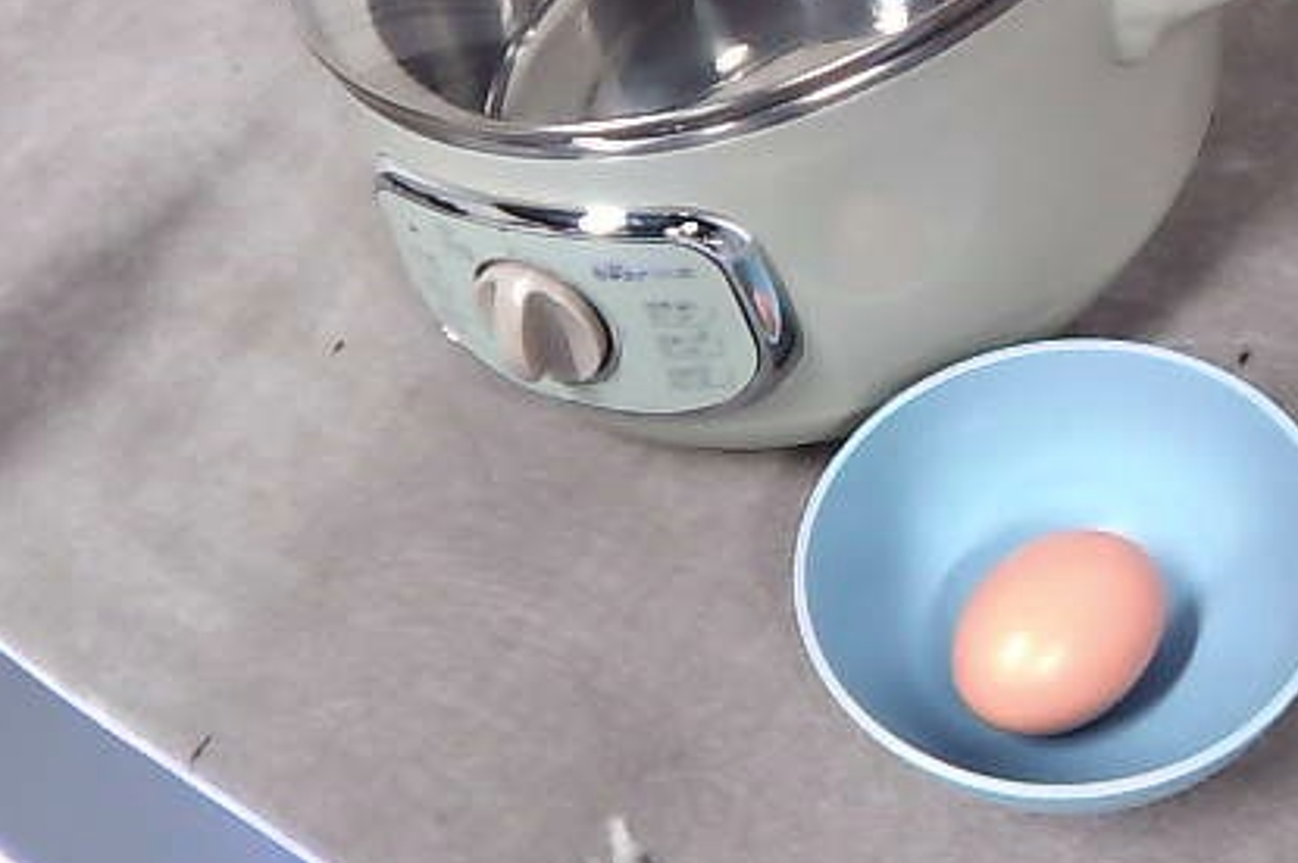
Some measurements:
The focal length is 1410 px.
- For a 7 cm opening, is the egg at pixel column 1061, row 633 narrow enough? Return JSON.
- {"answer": true}
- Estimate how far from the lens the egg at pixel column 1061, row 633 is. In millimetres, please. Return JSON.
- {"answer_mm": 332}
